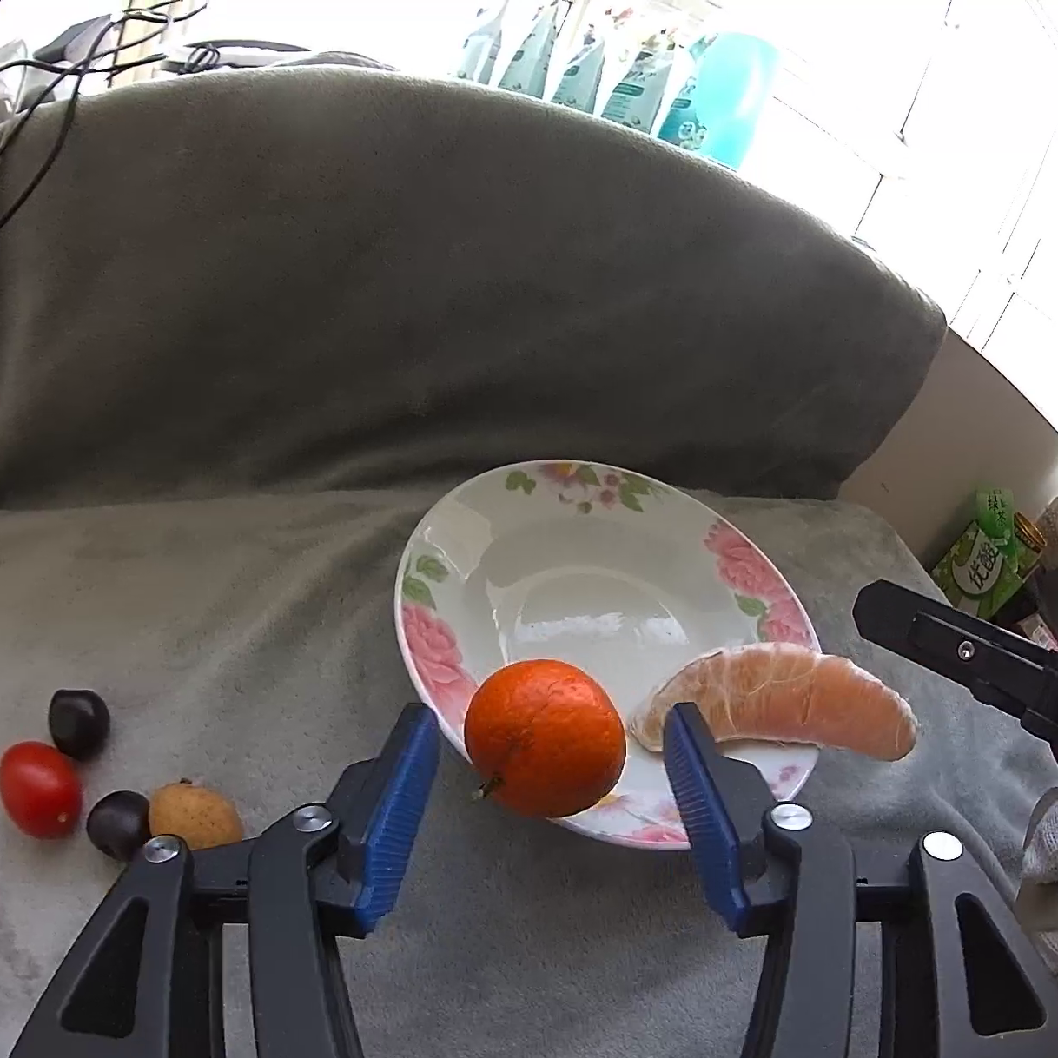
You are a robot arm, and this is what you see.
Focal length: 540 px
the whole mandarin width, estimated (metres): 0.03
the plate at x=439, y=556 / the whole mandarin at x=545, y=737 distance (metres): 0.11
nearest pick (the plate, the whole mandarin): whole mandarin
